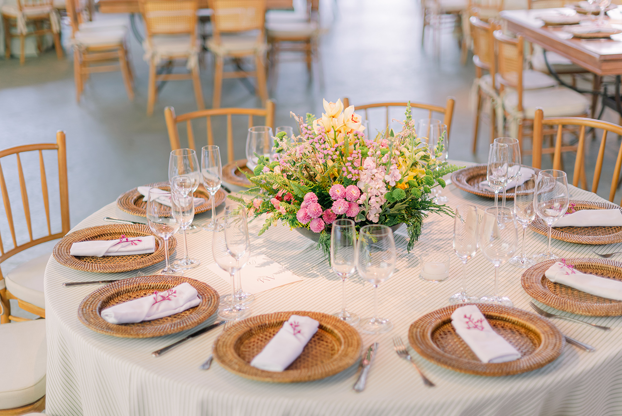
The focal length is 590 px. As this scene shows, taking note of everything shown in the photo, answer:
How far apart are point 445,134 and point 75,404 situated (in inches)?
49.8

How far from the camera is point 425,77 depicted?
6.47m

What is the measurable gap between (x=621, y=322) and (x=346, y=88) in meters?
5.11

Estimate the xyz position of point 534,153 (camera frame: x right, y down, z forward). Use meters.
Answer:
(0.87, -0.21, 2.28)

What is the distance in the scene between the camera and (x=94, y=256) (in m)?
1.57

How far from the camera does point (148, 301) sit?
51.4 inches

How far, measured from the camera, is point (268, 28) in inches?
231

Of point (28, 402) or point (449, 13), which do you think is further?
point (449, 13)

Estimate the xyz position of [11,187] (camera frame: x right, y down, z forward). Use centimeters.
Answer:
(-209, -14, 408)

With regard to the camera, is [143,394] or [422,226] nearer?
[143,394]

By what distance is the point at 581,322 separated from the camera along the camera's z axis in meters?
1.24

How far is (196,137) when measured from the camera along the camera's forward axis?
4906mm

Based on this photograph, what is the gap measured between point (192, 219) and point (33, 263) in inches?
31.8

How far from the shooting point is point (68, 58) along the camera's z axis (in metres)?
7.73

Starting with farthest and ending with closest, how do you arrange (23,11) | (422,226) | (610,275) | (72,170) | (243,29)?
(23,11)
(243,29)
(72,170)
(422,226)
(610,275)

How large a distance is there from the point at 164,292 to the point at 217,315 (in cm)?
14

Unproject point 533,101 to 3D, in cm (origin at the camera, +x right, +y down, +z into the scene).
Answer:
(144, -69, 379)

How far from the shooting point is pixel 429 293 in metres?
1.38

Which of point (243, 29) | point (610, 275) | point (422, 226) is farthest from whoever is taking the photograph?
point (243, 29)

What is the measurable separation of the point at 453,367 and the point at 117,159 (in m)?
3.95

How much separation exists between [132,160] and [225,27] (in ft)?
5.17

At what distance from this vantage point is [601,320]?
1240 mm
